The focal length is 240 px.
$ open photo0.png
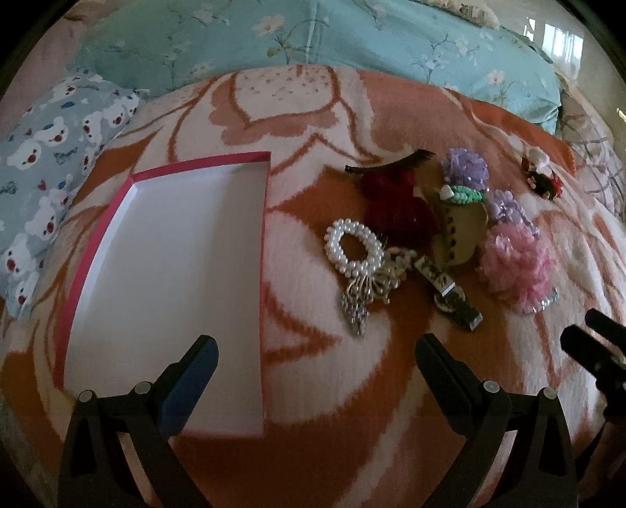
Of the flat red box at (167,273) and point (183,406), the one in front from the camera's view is point (183,406).
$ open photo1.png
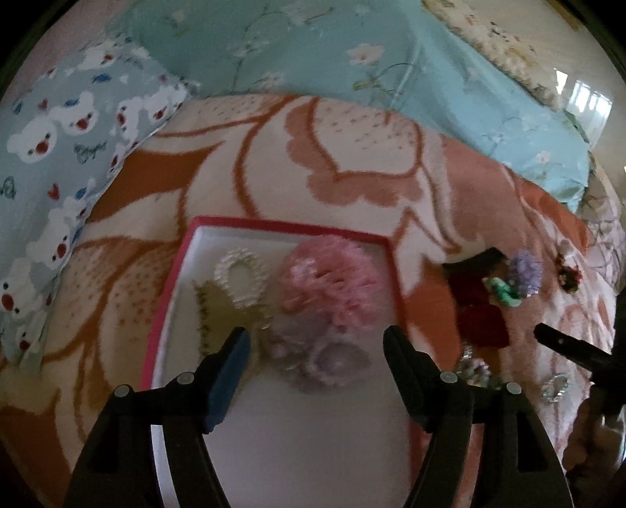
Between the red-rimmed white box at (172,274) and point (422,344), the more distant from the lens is point (422,344).
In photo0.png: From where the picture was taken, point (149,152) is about 31 centimeters away.
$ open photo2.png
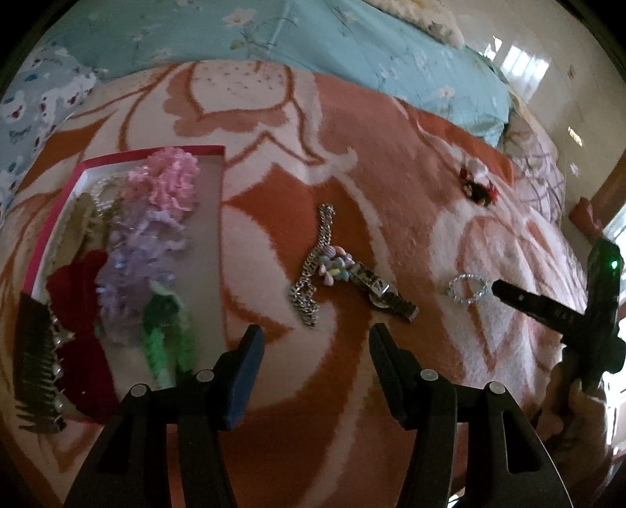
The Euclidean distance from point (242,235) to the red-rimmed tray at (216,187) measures 6 centimeters.
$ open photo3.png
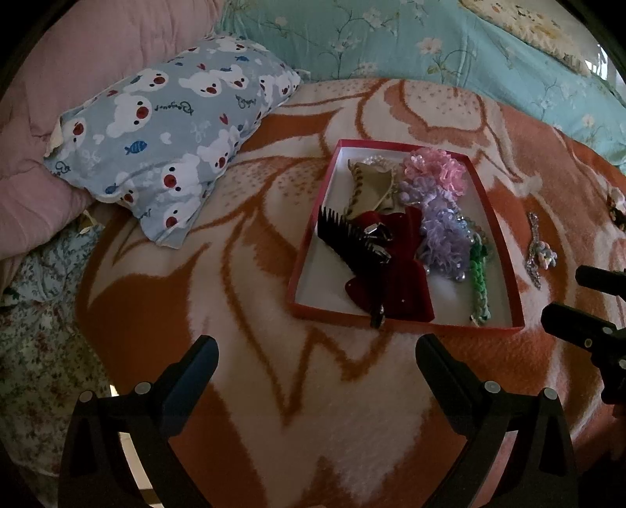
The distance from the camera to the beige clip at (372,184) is 27 centimeters.
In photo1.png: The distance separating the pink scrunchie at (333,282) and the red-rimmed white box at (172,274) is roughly 14 centimeters.
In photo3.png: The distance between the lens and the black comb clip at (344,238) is 22 centimeters.
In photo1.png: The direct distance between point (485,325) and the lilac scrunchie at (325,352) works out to 21 centimeters.
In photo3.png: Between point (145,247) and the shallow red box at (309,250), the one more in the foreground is the shallow red box at (309,250).
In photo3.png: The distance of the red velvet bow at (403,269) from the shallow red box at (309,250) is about 9 centimeters.
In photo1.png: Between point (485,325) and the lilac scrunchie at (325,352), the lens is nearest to the lilac scrunchie at (325,352).
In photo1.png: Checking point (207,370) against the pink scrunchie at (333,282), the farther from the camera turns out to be the pink scrunchie at (333,282).
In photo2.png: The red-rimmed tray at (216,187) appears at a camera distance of 23 centimeters.
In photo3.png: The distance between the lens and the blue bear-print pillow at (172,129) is 25 centimeters.
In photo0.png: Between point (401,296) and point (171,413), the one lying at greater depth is point (401,296).
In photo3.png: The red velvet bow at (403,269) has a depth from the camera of 20 centimeters.
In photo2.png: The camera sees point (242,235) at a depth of 23 centimeters.
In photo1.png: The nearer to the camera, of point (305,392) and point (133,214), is point (305,392).
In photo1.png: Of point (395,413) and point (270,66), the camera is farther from point (270,66).
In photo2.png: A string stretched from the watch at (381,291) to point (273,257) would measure 11 centimeters.
